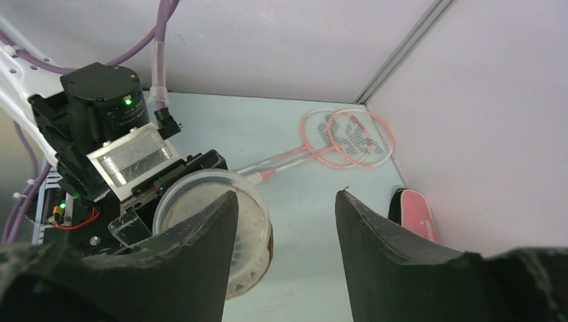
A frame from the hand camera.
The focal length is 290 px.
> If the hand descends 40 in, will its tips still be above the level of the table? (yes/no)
No
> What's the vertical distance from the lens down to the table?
Approx. 21.9 in
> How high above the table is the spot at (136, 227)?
Approx. 12.5 in
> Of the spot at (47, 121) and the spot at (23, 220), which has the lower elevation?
The spot at (23, 220)
